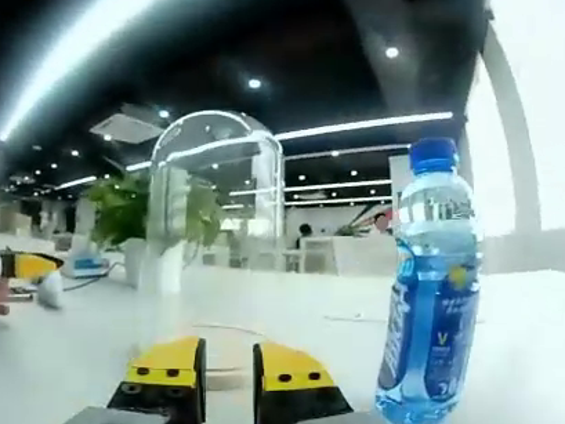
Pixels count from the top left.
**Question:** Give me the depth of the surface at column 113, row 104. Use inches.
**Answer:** About 127.0 inches from the camera.

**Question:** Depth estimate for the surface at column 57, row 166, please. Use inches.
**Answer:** Maybe 168.9 inches.

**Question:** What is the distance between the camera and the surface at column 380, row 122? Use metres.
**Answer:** 3.923 metres or so.

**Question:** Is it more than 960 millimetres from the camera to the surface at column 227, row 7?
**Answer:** Yes.

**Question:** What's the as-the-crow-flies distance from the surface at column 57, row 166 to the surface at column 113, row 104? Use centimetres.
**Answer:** Approximately 235.9 centimetres.

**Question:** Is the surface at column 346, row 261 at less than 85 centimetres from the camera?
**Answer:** No.

